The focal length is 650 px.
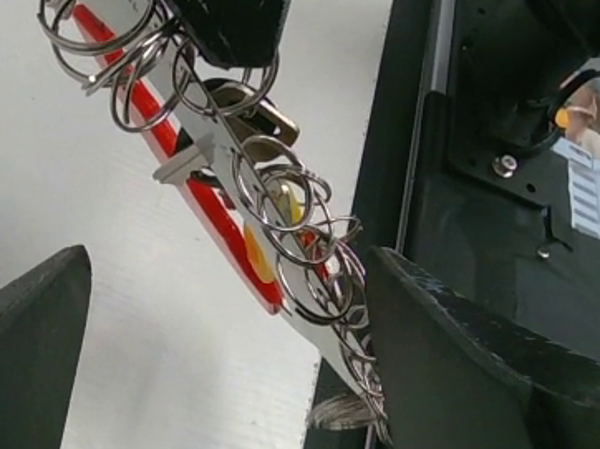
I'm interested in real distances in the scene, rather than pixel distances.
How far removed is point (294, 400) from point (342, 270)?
0.149m

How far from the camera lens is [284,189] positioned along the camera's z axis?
143mm

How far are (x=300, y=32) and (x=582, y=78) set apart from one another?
0.591 ft

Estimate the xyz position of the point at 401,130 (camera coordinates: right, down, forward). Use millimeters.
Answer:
(60, -57, 395)

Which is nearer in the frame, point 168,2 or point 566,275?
point 168,2

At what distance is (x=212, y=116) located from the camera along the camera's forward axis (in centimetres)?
13.6

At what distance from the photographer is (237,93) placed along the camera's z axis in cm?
13.7

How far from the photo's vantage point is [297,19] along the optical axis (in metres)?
0.400

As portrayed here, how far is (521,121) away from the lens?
416mm

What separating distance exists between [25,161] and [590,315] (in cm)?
30.6

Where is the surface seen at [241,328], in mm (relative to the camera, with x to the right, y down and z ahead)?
(-27, 46, 292)

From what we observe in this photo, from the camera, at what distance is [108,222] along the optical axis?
289 mm

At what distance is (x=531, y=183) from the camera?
0.402 meters

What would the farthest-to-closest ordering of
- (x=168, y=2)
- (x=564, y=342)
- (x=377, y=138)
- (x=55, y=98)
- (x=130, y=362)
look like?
(x=377, y=138), (x=564, y=342), (x=55, y=98), (x=130, y=362), (x=168, y=2)

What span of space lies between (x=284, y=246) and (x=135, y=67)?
51 millimetres

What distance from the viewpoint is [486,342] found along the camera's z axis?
9.5 cm

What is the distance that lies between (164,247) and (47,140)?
0.076 metres

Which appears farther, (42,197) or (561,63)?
(561,63)

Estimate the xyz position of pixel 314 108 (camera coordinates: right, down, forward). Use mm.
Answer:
(7, -66, 370)

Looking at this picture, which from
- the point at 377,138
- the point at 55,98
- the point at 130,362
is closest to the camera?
the point at 130,362

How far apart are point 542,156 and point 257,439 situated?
0.846 feet

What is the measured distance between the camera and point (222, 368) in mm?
281
